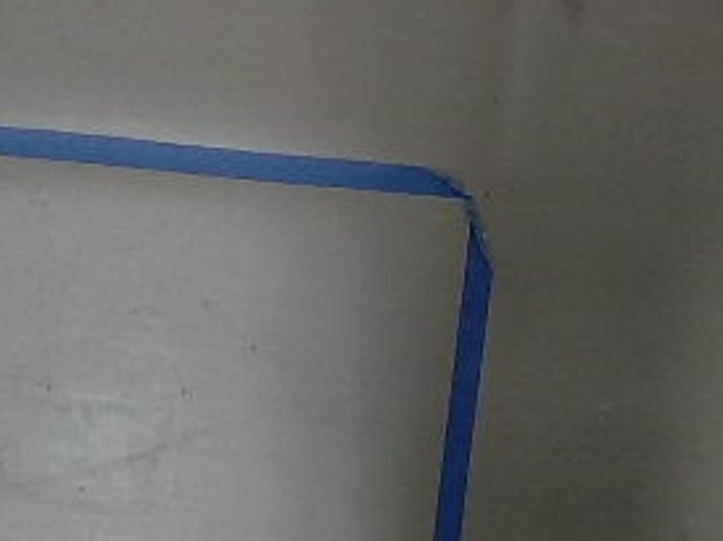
Query: From this vantage point, how far off is point <88, 413>?
Result: 0.443m or so.
Query: What is the distance between the camera and point <204, 98>?
Result: The depth is 0.429m.
Query: How far back from the lens is point <357, 193>?
Result: I'd estimate 0.433m.
Query: Is point <605, 220> less than 0.75m from the camera? Answer yes or no.
Result: yes
Query: Checking: how far is point <6, 523> from point <605, 220>?
Result: Around 0.245m, point to point.
Query: How far is point <587, 418> from where the picture was taken?
Result: Close to 0.442m.
Query: Range to point <6, 523>?
Result: Roughly 0.448m from the viewpoint.
Query: Estimate the camera's range to point <568, 80>.
Result: Roughly 0.428m.
